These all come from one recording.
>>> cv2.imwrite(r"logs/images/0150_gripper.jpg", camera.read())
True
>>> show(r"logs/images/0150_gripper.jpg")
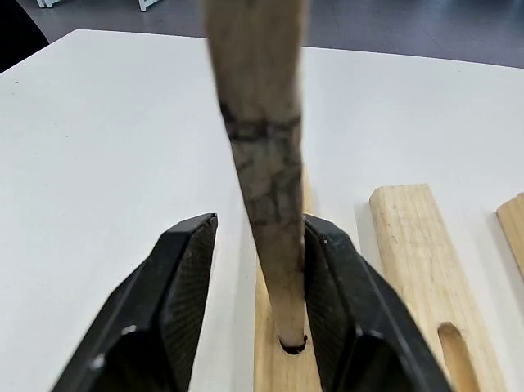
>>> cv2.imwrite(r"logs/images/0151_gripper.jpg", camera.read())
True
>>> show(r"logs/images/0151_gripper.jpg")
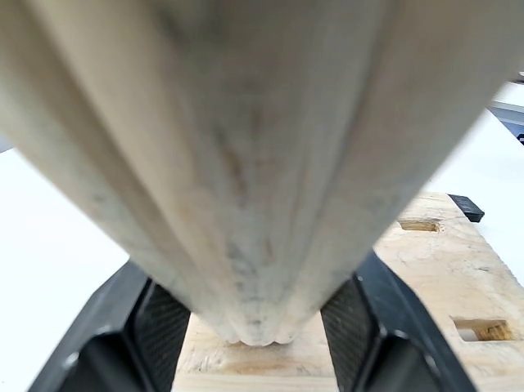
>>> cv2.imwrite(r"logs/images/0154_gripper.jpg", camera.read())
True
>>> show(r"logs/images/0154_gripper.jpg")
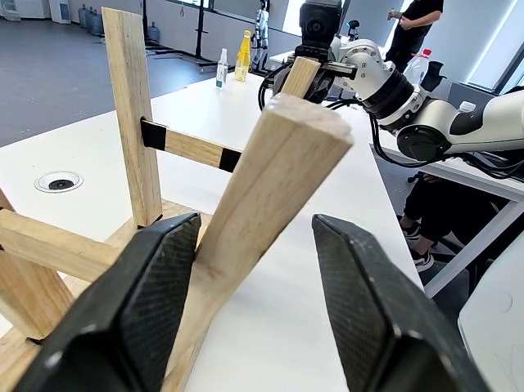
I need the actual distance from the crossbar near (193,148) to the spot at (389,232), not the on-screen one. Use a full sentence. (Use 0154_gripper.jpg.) The actual distance between the crossbar near (193,148) and the spot at (389,232) is close to 389 mm.
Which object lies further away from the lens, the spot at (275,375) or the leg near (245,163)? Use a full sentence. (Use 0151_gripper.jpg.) As for the spot at (275,375) and the leg near (245,163), the farther away is the spot at (275,375).
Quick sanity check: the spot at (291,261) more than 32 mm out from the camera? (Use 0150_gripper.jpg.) Yep.
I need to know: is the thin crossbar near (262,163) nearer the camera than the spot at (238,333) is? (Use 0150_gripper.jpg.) Yep.
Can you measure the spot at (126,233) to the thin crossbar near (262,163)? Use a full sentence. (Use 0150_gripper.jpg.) The straight-line distance between the spot at (126,233) and the thin crossbar near (262,163) is 153 mm.
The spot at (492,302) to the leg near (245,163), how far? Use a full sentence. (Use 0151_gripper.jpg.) The distance from the spot at (492,302) to the leg near (245,163) is 165 mm.
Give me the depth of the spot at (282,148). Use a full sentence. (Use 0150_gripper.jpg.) From the lens, the spot at (282,148) is about 49 mm away.
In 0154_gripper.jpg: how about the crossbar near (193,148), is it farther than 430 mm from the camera Nope.
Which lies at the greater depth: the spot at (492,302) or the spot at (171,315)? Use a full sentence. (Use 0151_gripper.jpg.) Of the two, the spot at (492,302) and the spot at (171,315), the farther is the spot at (492,302).
